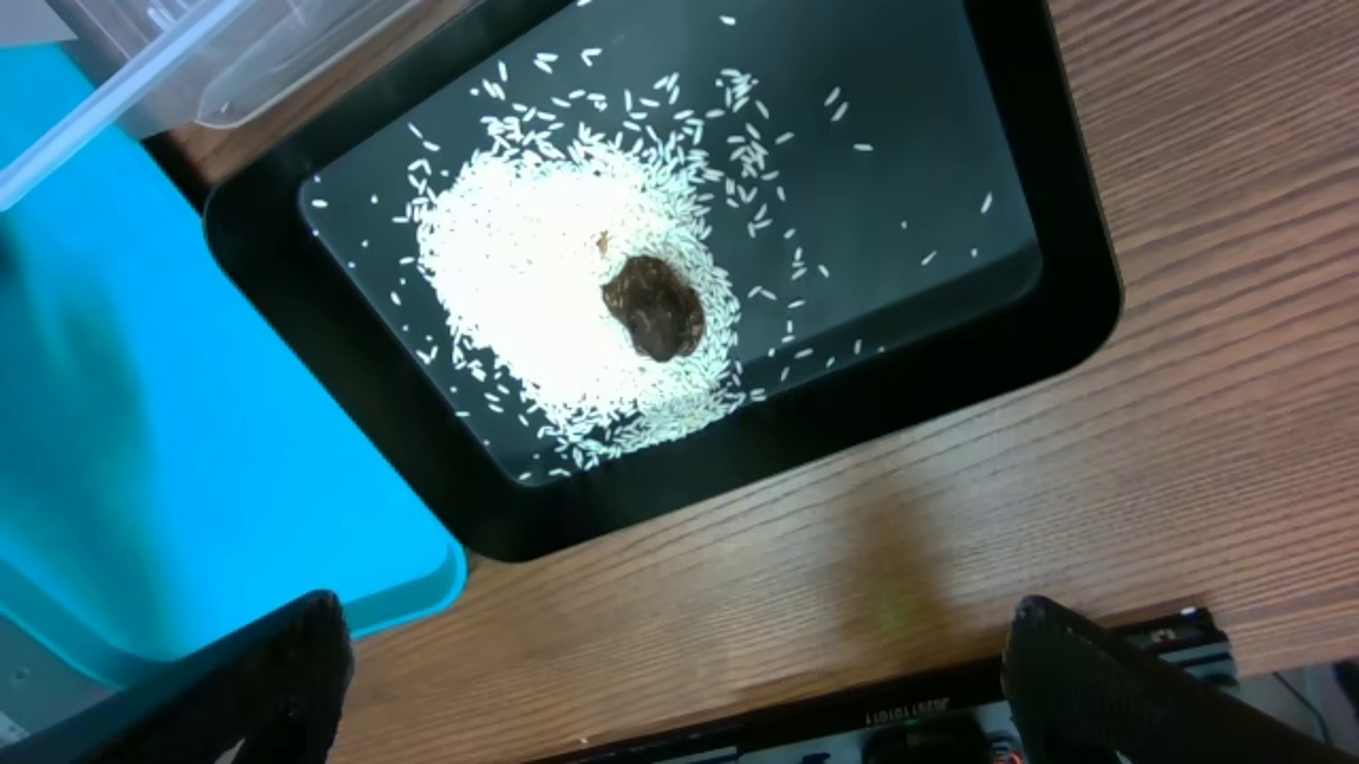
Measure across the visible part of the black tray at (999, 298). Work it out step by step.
Real size: about 27.6 cm
Edge pixels: (298, 355), (1064, 83)
Apparent size = sqrt((1064 - 298)^2 + (355 - 83)^2) = 813 px
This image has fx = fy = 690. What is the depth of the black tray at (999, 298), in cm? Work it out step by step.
Distance from the camera = focal length * real size / apparent size = 690 * 27.6 / 813 = 23.4 cm
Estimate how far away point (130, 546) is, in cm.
38.5
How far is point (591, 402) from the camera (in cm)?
30.0
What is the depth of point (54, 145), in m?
0.159
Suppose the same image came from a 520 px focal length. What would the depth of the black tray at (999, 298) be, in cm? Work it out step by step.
Distance from the camera = focal length * real size / apparent size = 520 * 27.6 / 813 = 17.7 cm
